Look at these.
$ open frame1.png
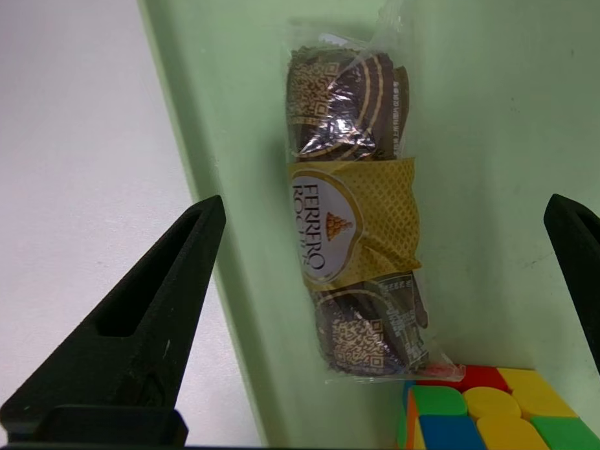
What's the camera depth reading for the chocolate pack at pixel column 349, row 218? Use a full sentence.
From the viewpoint of this photo, the chocolate pack at pixel column 349, row 218 is 0.132 meters away.

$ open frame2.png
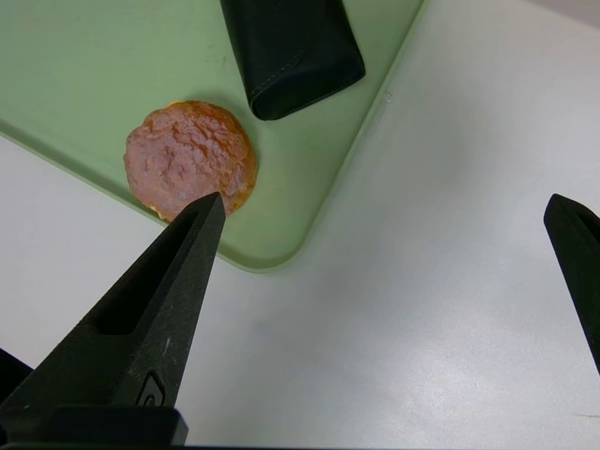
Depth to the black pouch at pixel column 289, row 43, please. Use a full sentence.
In camera coordinates, the black pouch at pixel column 289, row 43 has a depth of 0.239 meters.

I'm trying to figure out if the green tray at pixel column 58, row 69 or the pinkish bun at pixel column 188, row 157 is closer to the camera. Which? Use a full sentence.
Comparing the green tray at pixel column 58, row 69 and the pinkish bun at pixel column 188, row 157, the smaller distance from the camera belongs to the pinkish bun.

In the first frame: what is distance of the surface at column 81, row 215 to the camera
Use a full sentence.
The distance from the camera to the surface at column 81, row 215 comes out to 0.179 meters.

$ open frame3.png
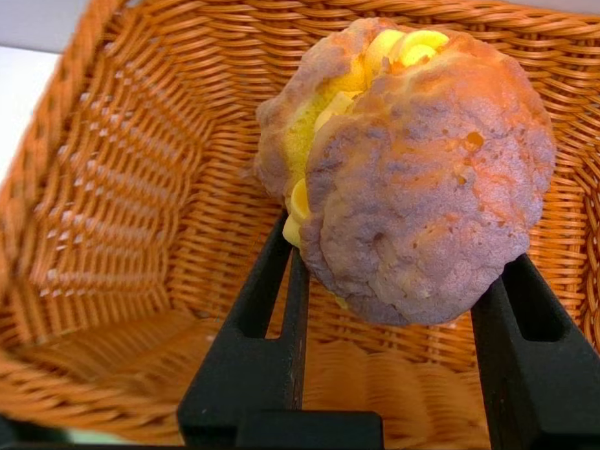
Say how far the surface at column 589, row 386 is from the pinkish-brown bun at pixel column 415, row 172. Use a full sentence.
The straight-line distance between the surface at column 589, row 386 and the pinkish-brown bun at pixel column 415, row 172 is 0.044 meters.

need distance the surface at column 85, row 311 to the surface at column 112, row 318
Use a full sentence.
The 3D distance between the surface at column 85, row 311 and the surface at column 112, row 318 comes to 0.012 meters.

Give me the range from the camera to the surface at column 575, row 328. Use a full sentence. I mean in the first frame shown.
Measured from the camera, the surface at column 575, row 328 is 0.162 meters away.

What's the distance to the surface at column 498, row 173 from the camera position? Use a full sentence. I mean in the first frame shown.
Along the camera's viewing axis, the surface at column 498, row 173 is 0.157 meters out.

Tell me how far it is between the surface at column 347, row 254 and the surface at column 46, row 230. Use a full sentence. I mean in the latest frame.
Taking depth into account, the surface at column 347, row 254 and the surface at column 46, row 230 are 0.145 meters apart.

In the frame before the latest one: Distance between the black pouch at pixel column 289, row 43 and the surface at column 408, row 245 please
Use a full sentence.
Taking depth into account, the black pouch at pixel column 289, row 43 and the surface at column 408, row 245 are 0.137 meters apart.

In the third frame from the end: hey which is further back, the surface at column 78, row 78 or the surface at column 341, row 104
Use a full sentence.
Between the surface at column 341, row 104 and the surface at column 78, row 78, the one that lies farther from the camera is the surface at column 78, row 78.

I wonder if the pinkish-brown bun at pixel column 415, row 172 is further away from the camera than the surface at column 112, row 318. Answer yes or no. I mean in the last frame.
No

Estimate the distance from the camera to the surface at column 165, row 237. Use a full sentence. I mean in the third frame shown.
In camera coordinates, the surface at column 165, row 237 has a depth of 0.233 meters.

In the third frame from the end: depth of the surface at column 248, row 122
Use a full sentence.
The depth of the surface at column 248, row 122 is 0.165 meters.

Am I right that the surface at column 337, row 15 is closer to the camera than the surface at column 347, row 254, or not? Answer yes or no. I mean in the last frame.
No

